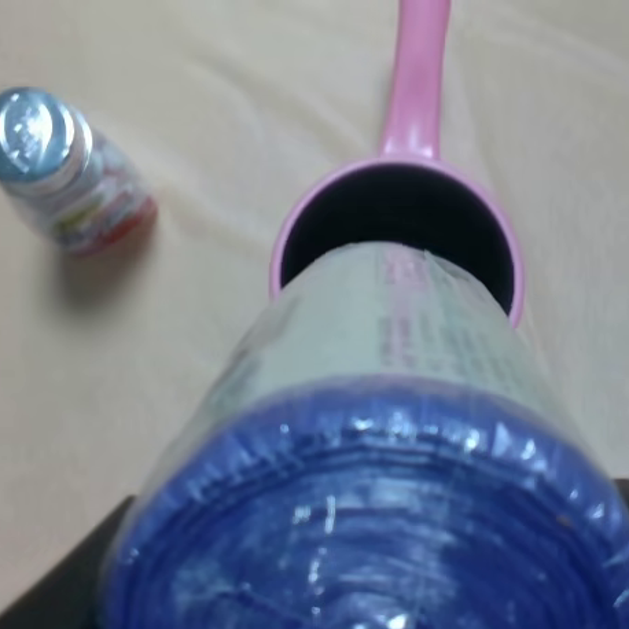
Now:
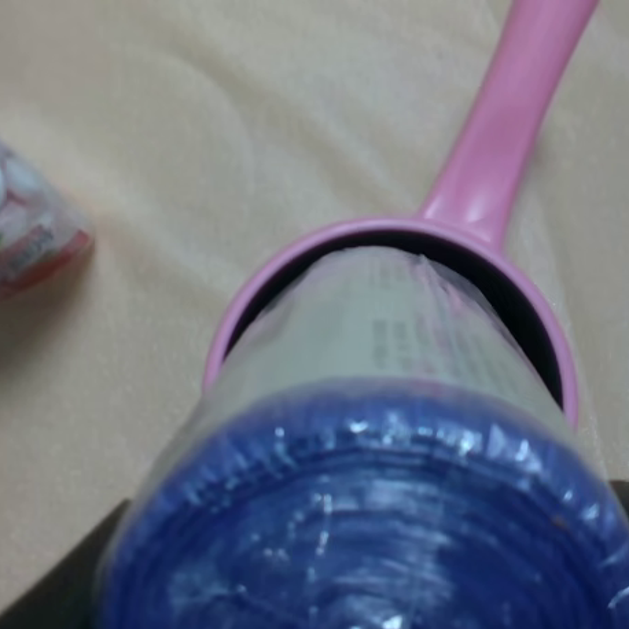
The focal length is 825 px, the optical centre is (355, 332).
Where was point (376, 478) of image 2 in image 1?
moved
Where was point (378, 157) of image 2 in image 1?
[358, 130]
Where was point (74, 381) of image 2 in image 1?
[150, 307]
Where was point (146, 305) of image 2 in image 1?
[197, 250]
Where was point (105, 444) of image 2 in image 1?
[175, 350]
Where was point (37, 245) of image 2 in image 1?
[123, 205]
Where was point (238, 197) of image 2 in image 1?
[258, 167]
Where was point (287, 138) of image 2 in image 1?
[291, 121]
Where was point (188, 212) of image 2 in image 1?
[223, 180]
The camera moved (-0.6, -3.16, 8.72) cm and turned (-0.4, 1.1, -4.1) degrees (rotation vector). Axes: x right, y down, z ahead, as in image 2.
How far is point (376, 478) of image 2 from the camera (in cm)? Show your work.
Same point in image 1: it moved, so can't triangulate
Estimated depth ≈ 7.7 cm
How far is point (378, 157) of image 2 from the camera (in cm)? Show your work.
Same point in image 1: (358, 130)
Lens distortion: small
With the camera's turn undone = (358, 130) rotated by (0.4, -1.1, 4.1) degrees = (357, 124)
Shift in y = 124 − 157 = -33 px
Pixels from centre = 124 − 332 = -208 px
Depth = (focal length × move down − pixels from centre × move ahead) ÷ shift = (825 × (-3.16) − (-208) × 8.72) ÷ (-33) = (-2607 − (-1813.76)) ÷ (-33) = -793.24 ÷ (-33) = 24.0 cm
